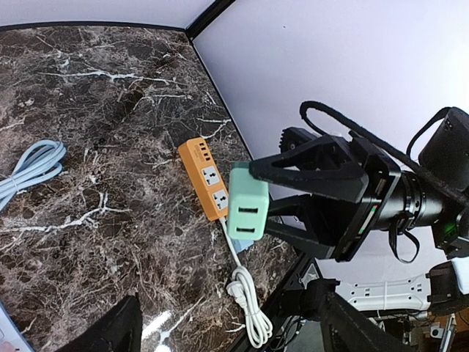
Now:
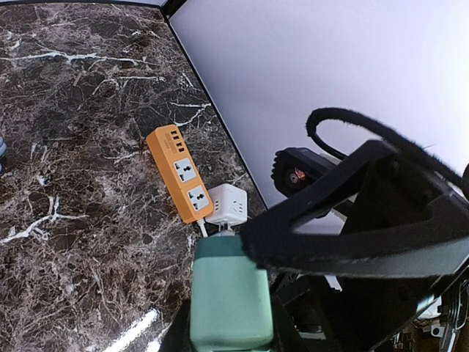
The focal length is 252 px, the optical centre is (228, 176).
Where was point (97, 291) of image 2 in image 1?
[136, 272]
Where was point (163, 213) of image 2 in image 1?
[192, 211]
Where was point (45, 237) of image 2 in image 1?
[96, 226]
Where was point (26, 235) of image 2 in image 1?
[80, 223]
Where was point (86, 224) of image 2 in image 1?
[130, 216]
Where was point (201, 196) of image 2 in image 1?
[224, 198]
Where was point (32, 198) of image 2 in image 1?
[85, 193]
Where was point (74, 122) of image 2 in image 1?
[119, 133]
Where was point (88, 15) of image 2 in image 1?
[125, 38]
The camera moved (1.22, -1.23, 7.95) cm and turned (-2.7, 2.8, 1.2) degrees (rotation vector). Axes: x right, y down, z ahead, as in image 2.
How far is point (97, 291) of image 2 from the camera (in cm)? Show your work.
Match in image 1: (136, 272)
Lens distortion: too large to triangulate
Depth by eye ≈ 26.4 cm
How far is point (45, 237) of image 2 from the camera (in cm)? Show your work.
Match in image 1: (96, 226)
Lens distortion: too large to triangulate
Depth by eye ≈ 23.9 cm
